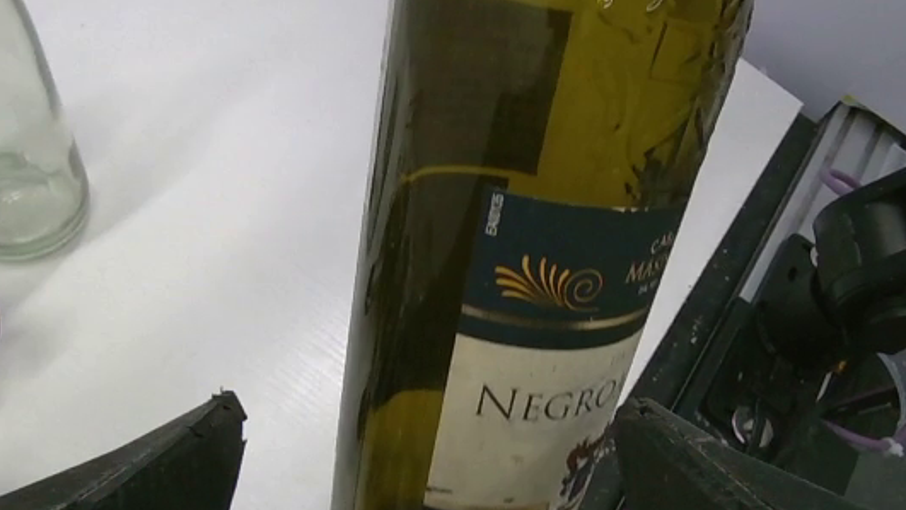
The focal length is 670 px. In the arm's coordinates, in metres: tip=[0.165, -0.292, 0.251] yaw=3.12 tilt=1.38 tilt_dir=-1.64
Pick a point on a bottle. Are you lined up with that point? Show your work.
Bottle: pixel (563, 52)
Spot straight below the gripper: (431, 416)
Offset right in the image ~ 0.006 m
Offset up in the image ~ 0.041 m
Image right, in the arm's axes = (cos(yaw), sin(yaw)) = (cos(3.12), sin(3.12)) = (-1.000, 0.022)
Image up, in the arm's axes = (-sin(yaw), cos(yaw)) = (-0.022, -1.000)
Move = offset right * image right + offset up * image up = 0.006 * (-1.000, 0.022) + 0.041 * (-0.022, -1.000) = (-0.007, -0.041) m
Target = tip + move = (0.165, -0.292) + (-0.007, -0.041) = (0.158, -0.333) m
Distance to move = sqrt((-0.007)**2 + (-0.041)**2) = 0.042 m
Lined up (within 0.02 m)? 0.042 >= 0.02, so no
